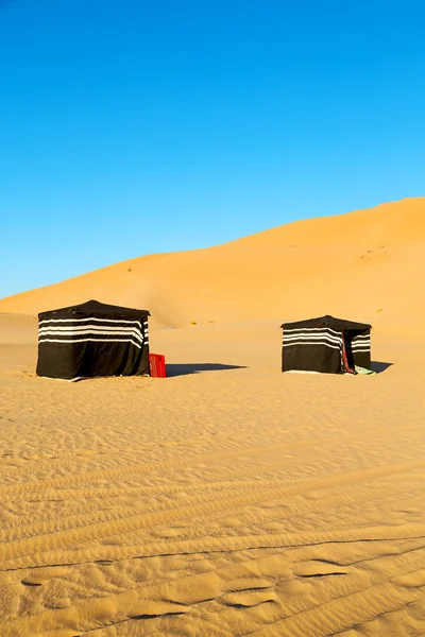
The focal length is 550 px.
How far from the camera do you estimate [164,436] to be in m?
8.25

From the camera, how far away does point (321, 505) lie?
202 inches

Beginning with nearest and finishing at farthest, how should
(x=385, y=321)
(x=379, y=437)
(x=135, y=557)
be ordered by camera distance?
(x=135, y=557), (x=379, y=437), (x=385, y=321)

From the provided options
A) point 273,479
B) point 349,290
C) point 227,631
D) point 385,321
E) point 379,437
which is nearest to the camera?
point 227,631

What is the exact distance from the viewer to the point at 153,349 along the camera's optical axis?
31.1 m

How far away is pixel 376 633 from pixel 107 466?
406 cm

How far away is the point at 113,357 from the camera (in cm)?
1756

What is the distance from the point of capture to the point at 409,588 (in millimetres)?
3535

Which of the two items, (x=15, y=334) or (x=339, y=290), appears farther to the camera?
(x=339, y=290)

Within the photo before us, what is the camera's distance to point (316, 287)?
53719 mm

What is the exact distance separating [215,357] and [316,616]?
24025mm

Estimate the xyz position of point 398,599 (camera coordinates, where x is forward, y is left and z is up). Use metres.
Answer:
(3.41, -1.17, -1.76)

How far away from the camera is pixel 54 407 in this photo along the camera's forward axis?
1135 cm

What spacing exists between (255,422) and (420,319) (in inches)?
1265

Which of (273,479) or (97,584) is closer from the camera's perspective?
(97,584)

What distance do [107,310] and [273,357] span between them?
1174cm

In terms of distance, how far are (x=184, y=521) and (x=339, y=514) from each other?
1393mm

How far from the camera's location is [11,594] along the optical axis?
3441mm

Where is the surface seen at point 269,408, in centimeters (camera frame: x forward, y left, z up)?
(1124, -117, -185)

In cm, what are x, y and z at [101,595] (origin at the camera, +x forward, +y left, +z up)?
(344, 70, -175)

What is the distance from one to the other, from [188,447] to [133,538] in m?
3.18

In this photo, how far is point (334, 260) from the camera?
5988 cm
